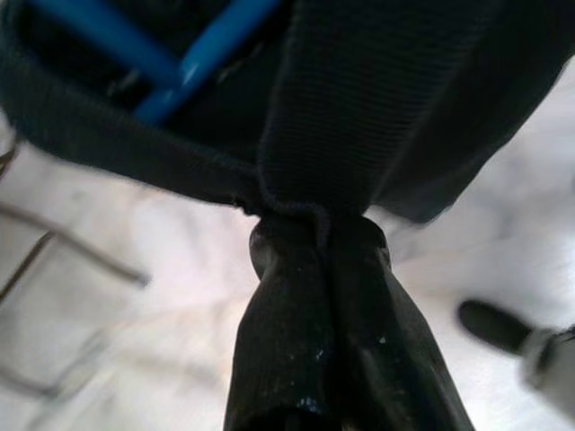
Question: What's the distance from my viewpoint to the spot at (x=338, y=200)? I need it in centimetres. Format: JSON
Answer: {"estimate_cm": 9.0}

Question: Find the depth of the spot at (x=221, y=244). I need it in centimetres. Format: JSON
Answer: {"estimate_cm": 80.8}

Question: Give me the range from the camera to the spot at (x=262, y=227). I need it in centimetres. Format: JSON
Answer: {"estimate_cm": 8.6}

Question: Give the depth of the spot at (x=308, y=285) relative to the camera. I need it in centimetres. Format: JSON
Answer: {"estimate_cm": 6.3}

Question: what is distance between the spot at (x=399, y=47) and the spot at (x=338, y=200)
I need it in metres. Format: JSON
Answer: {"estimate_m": 0.037}

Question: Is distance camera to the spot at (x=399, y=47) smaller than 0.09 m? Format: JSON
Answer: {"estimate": true}

